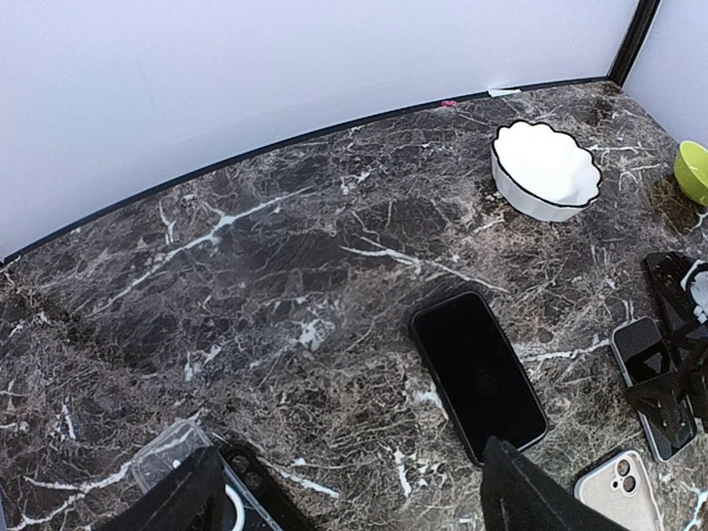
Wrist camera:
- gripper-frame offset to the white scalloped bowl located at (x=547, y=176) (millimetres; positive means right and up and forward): [241, 22, 358]
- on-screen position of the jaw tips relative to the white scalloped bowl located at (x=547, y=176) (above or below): below
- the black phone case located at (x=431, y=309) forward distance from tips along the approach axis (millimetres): 223
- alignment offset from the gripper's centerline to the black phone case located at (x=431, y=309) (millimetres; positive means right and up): [73, -80]
